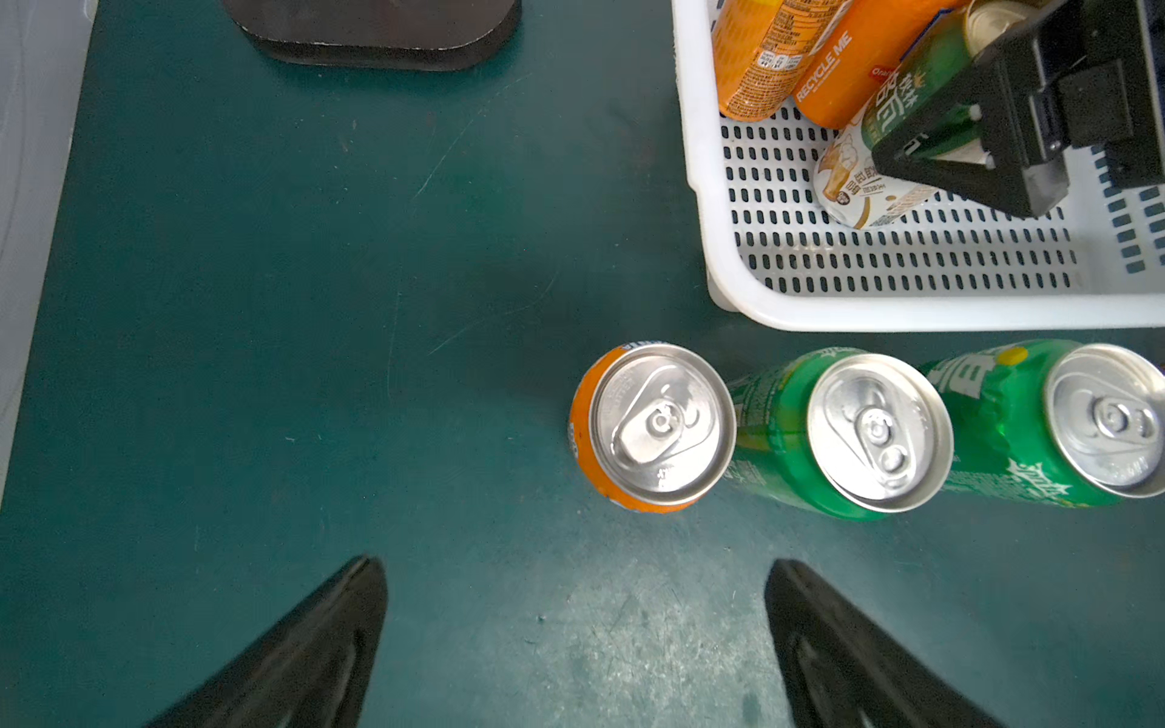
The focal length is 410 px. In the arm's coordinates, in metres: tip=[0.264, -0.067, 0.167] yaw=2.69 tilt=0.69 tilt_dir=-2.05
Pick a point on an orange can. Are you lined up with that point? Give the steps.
Orange can: pixel (653, 418)
Spot straight below the gripper: (570, 501)
Error right in the image ≈ 0.029 m
Error up in the image ≈ 0.039 m
Image right, in the arm's axes = (cos(yaw), sin(yaw)) = (cos(2.69), sin(2.69)) = (-0.900, 0.436)
Image up, in the arm's axes = (-sin(yaw), cos(yaw)) = (-0.436, -0.900)
Move = error right × image right + error up × image up = 0.029 × (-0.900, 0.436) + 0.039 × (-0.436, -0.900) = (-0.043, -0.022) m
New position = tip + move = (0.264, -0.067) + (-0.043, -0.022) = (0.221, -0.089) m
Length of the move = √((-0.043)² + (-0.022)²) = 0.048 m
Lined up (within 0.02 m)? 0.048 ≥ 0.02, so no
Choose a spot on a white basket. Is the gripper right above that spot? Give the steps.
White basket: pixel (960, 269)
Spot straight below the gripper: (570, 501)
Error right in the image ≈ 0.266 m
Error up in the image ≈ 0.140 m
Image right, in the arm's axes = (cos(yaw), sin(yaw)) = (cos(2.69), sin(2.69)) = (-0.900, 0.436)
Image up, in the arm's axes = (-sin(yaw), cos(yaw)) = (-0.436, -0.900)
Move = error right × image right + error up × image up = 0.266 × (-0.900, 0.436) + 0.140 × (-0.436, -0.900) = (-0.300, -0.010) m
New position = tip + move = (0.264, -0.067) + (-0.300, -0.010) = (-0.036, -0.077) m
Length of the move = √((-0.300)² + (-0.010)²) = 0.300 m
Lined up (within 0.02 m)? 0.300 ≥ 0.02, so no
